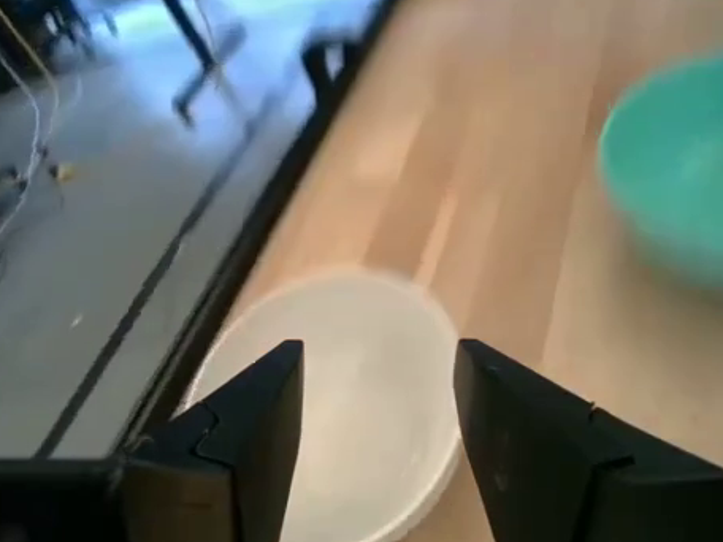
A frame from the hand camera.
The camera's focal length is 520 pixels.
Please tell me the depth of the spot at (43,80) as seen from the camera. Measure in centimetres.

374.9 centimetres.

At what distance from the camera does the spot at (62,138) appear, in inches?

123.3 inches.

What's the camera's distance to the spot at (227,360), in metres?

0.293 metres.

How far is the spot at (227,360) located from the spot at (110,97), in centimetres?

357.9 centimetres.

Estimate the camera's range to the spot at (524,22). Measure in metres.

0.524 metres.

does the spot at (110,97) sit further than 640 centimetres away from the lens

No.

